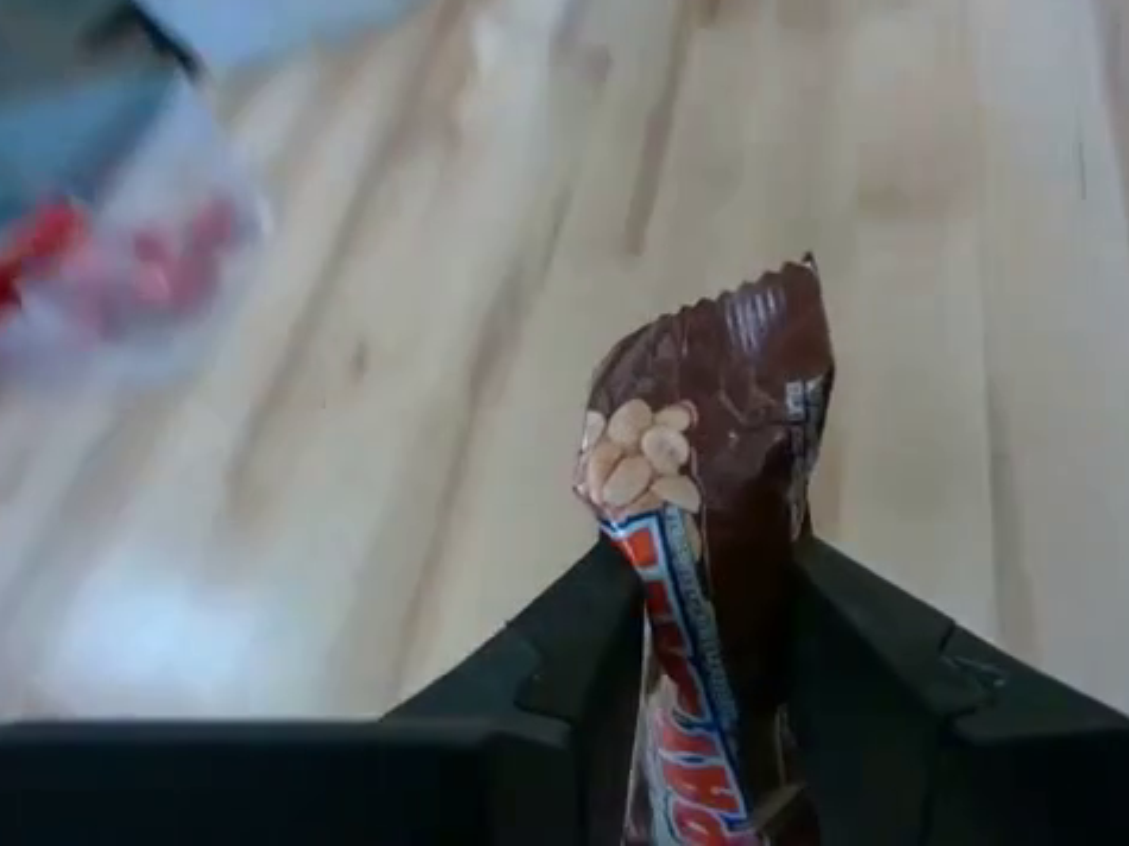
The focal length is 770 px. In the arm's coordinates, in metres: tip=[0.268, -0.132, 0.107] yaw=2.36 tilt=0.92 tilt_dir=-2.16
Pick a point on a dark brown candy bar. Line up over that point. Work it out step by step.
Dark brown candy bar: at (707, 443)
Where the gripper would land: (707, 559)
Offset right in the picture ~ 0.005 m
Offset up in the picture ~ 0.005 m
Picture right, in the arm's axes = (cos(yaw), sin(yaw)) = (cos(2.36), sin(2.36)) = (-0.710, 0.704)
Picture up, in the arm's axes = (-sin(yaw), cos(yaw)) = (-0.704, -0.710)
Move = offset right * picture right + offset up * picture up = 0.005 * (-0.710, 0.704) + 0.005 * (-0.704, -0.710) = (-0.007, 0.000) m
Target = tip + move = (0.268, -0.132) + (-0.007, 0.000) = (0.261, -0.132) m
Distance to move = sqrt((-0.007)**2 + 0.000**2) = 0.007 m
Lined up already (within 0.02 m)? 0.007 < 0.02, so yes
